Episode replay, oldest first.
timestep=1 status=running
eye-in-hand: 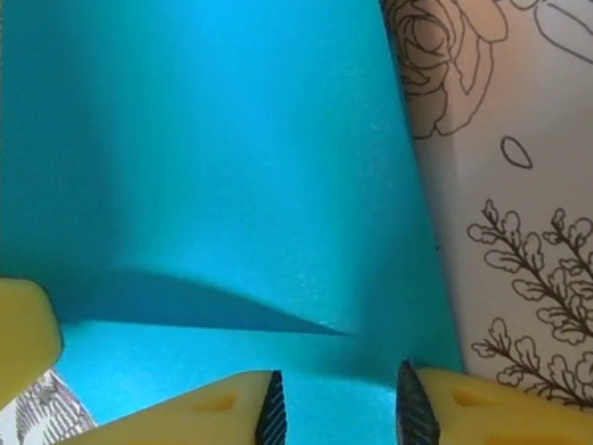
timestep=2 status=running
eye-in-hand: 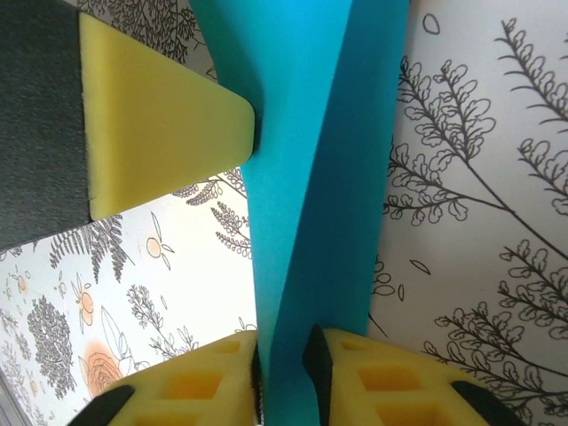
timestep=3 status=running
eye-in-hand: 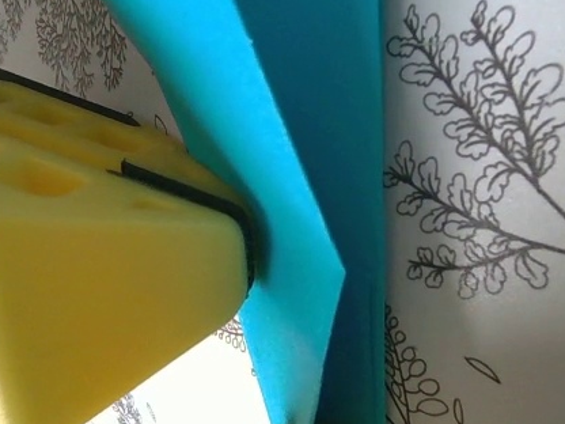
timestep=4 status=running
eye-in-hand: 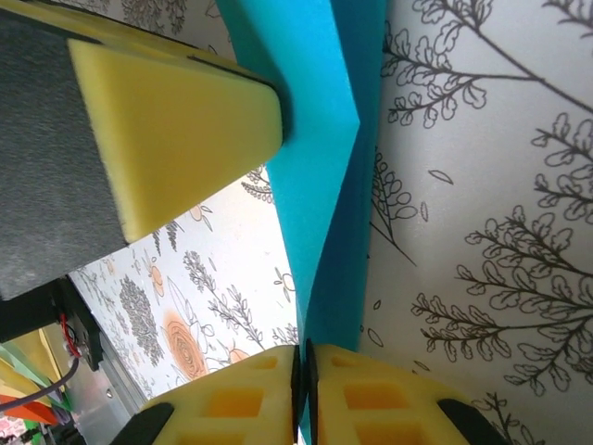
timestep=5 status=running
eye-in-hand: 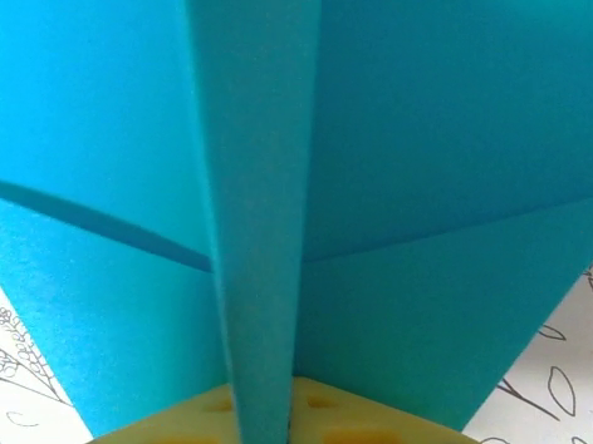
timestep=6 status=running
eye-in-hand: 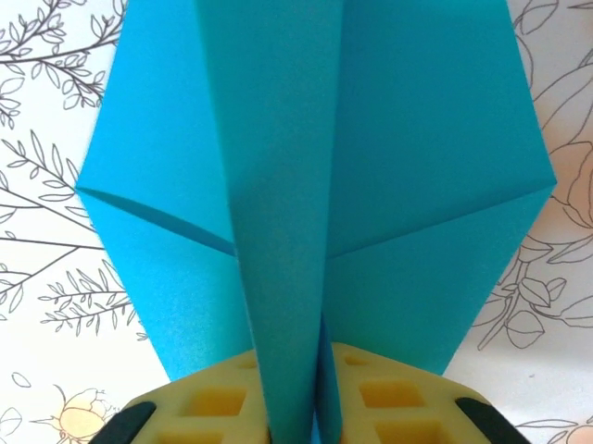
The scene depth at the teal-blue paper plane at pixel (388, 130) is 3 inches.
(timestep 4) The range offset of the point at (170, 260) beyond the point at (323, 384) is 4 inches.
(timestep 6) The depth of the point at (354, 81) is 3 inches.
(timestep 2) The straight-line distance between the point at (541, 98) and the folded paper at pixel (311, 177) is 2 inches.
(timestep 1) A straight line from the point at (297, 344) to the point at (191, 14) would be 2 inches long.
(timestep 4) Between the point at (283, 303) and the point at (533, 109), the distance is 3 inches.
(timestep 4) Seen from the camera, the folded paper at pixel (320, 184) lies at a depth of 3 inches.
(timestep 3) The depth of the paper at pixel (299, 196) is 3 inches.
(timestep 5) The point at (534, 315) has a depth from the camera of 3 inches.
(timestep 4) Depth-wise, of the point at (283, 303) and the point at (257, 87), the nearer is the point at (257, 87).
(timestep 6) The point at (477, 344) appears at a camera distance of 4 inches.
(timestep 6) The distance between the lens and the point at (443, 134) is 3 inches.
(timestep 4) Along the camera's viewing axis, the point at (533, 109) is 2 inches out.
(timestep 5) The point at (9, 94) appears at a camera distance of 3 inches.
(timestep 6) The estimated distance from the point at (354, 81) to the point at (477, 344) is 3 inches.
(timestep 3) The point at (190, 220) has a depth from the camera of 3 inches.
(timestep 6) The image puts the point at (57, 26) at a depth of 3 inches.
